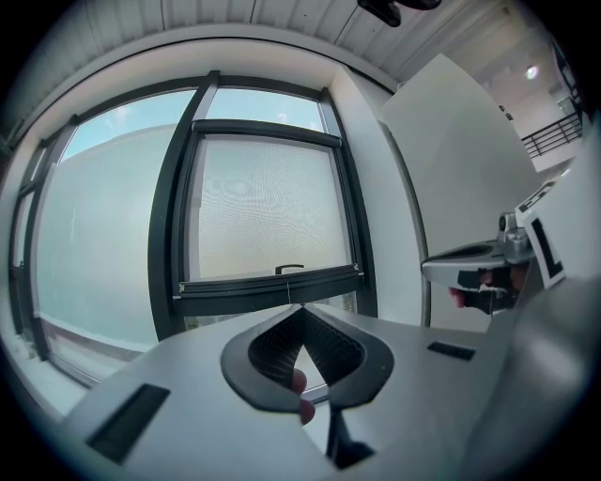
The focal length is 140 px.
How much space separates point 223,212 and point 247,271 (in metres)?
0.261

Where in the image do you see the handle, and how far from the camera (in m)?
(279, 270), 0.591 m

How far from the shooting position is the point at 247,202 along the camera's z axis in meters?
0.567

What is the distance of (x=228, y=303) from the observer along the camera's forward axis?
0.473 metres

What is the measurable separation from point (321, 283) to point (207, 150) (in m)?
0.794

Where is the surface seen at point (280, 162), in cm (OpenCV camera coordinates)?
(-9.7, -36.9, 63.1)

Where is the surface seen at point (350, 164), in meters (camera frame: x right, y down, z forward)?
(0.268, -0.394, 0.684)

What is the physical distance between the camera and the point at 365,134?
2.038 ft

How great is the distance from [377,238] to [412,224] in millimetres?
179

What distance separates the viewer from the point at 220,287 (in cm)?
47.1

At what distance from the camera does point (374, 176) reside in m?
0.597

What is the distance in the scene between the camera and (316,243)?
0.660 m

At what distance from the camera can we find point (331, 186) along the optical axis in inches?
28.09

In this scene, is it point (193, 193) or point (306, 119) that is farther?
point (306, 119)

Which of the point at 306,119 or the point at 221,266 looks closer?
the point at 221,266

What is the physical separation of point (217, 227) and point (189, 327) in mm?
435

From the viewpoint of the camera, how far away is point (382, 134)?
0.516 metres

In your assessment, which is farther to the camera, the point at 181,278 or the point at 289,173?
the point at 289,173
